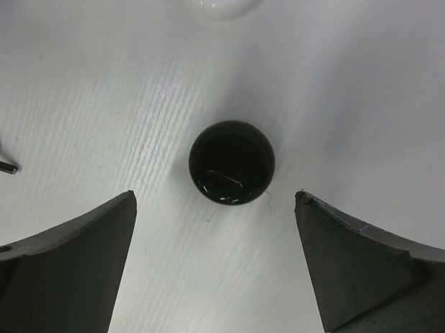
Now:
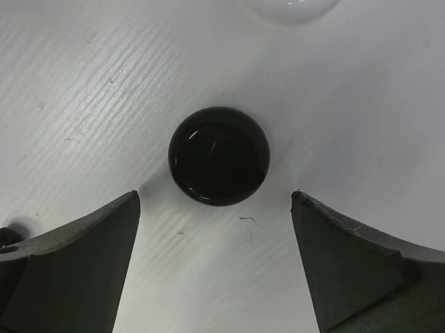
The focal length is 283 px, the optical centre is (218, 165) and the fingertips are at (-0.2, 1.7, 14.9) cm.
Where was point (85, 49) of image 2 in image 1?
[92, 94]
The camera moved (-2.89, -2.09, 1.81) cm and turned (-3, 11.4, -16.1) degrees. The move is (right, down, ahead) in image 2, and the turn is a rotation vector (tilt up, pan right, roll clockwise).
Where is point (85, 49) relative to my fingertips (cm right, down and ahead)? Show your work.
Same point in image 1: (92, 94)
Lens distortion: small
Corrected for the turn = (92, 94) rotated by (3, -11.4, 16.1) degrees = (46, 24)
Disparity in x = 46 - 85 = -39 px
Pixels from centre = 46 - 218 = -172 px
Depth = (focal length × move right - pixels from centre × move ahead) / disparity = (283 × (-2.89) - (-172) × 1.81) / (-39) = (-817.87 - (-311.32)) / (-39) = -506.55 / (-39) = 13.0 cm
Right of the camera = (x - centre x) × depth / focal length = (85 - 218) × 13.0 / 283 = -6.1 cm
Down from the camera = (y - centre y) × depth / focal length = (49 - 165) × 13.0 / 283 = -5.3 cm
From the fingertips = (right, down, depth) - fingertips = (-6.1, -5.3, 13.0) - (-0.2, 1.7, 14.9) = (-5.9, -7.0, -1.9) cm
Between the fingers? no
